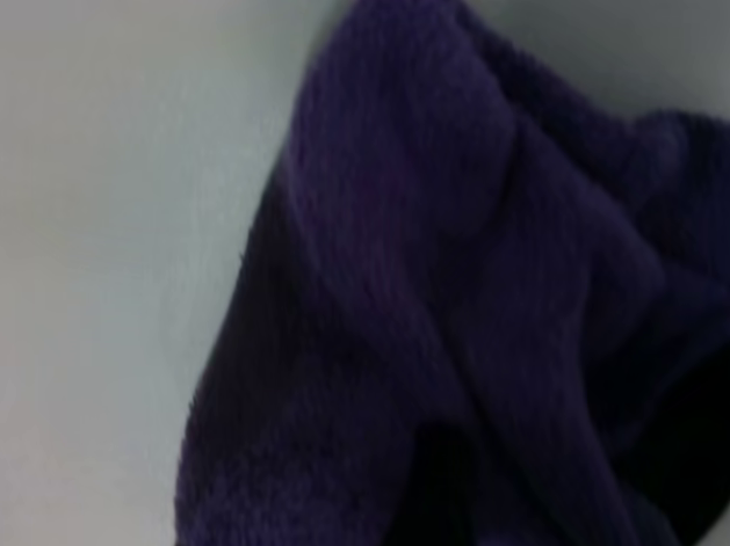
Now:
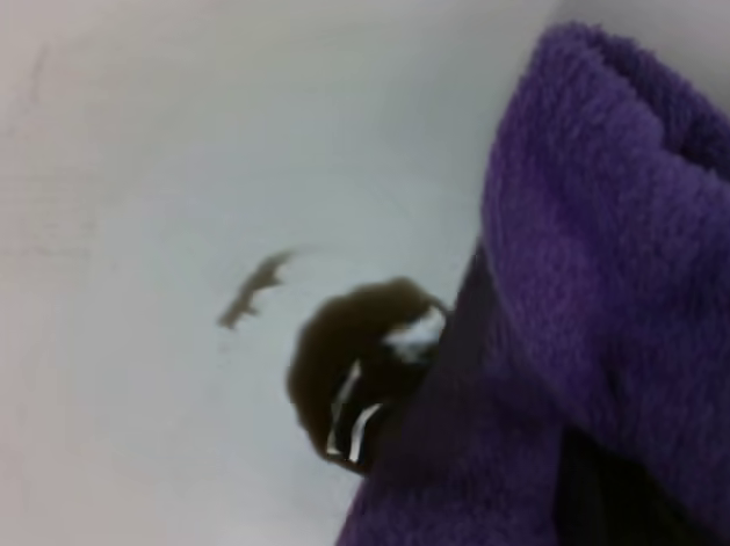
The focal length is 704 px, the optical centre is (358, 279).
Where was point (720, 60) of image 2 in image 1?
out of view
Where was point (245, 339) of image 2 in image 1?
out of view
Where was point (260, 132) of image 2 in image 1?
out of view
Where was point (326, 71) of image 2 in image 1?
out of view
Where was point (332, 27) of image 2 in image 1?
out of view
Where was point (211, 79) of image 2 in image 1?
out of view
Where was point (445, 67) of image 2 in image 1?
out of view
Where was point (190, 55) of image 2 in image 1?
out of view
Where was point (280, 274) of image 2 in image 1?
out of view
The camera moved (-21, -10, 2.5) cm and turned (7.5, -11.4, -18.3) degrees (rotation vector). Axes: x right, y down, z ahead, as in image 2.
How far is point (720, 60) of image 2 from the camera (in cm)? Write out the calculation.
In image 1: out of view, so can't triangulate
Estimated depth ≈ 13.9 cm
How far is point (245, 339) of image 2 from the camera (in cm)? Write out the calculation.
In image 1: out of view, so can't triangulate
Estimated depth ≈ 15.8 cm
